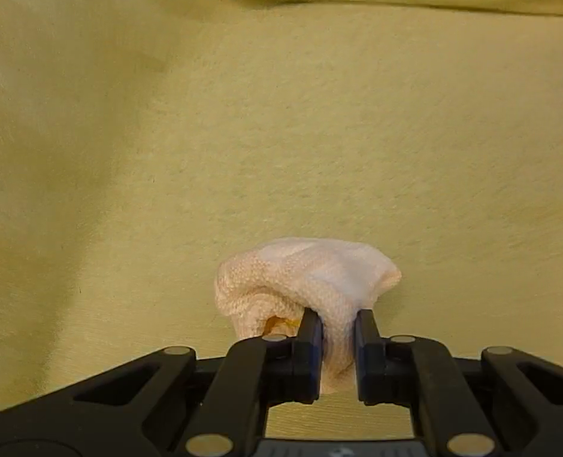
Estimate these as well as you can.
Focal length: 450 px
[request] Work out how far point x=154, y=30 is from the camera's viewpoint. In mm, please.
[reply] 377 mm
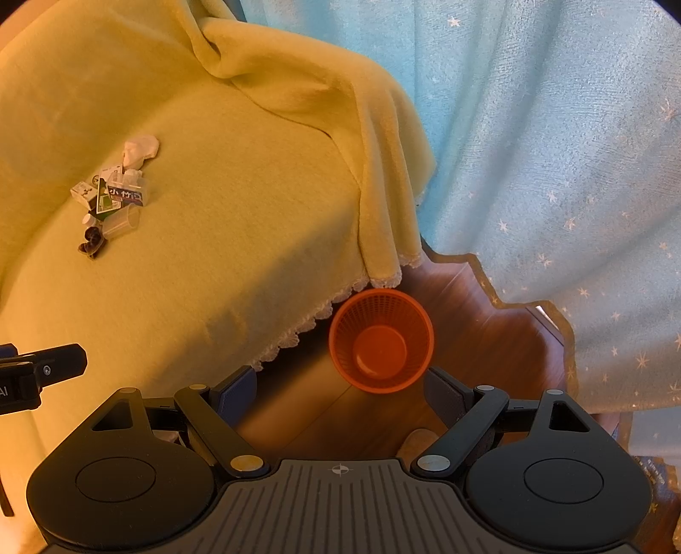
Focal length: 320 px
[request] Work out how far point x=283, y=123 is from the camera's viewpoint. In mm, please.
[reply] 549 mm
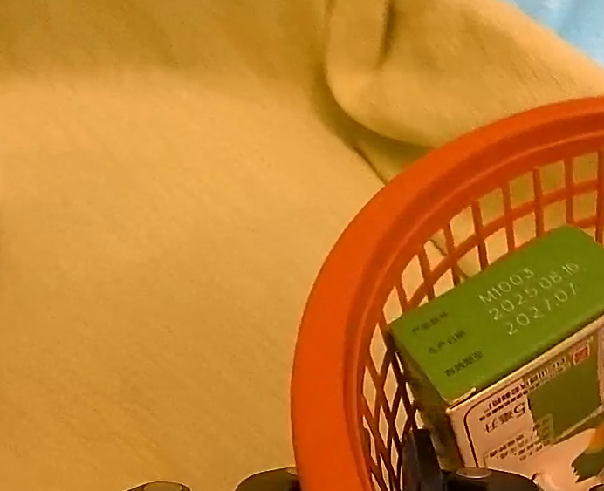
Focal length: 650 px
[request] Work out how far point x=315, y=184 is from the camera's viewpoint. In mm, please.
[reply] 531 mm
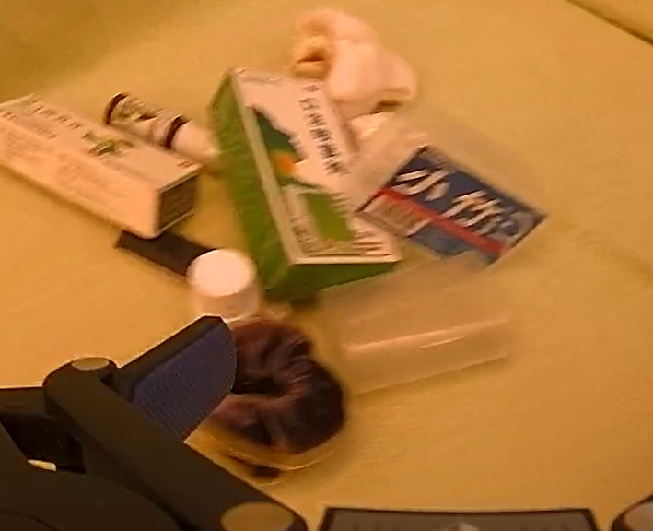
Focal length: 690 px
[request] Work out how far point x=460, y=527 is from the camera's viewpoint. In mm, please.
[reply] 64 mm
